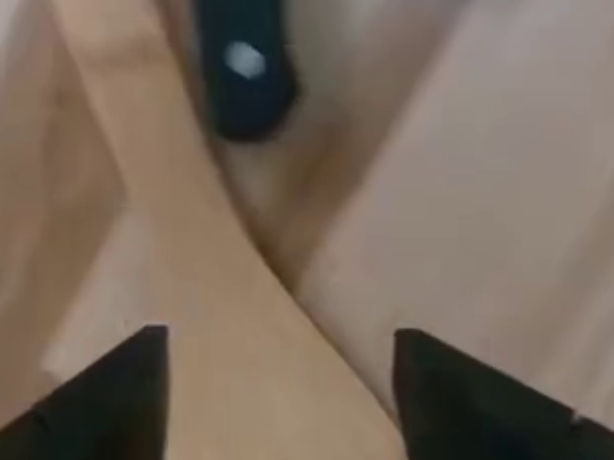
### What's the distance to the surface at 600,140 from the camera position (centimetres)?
15.5 cm

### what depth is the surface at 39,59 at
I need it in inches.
5.7 in

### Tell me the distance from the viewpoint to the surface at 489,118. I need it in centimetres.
15.3 cm

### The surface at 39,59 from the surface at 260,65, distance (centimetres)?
5.3 cm

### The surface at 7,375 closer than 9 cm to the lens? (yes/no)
no

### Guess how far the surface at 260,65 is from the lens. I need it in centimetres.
13.2 cm

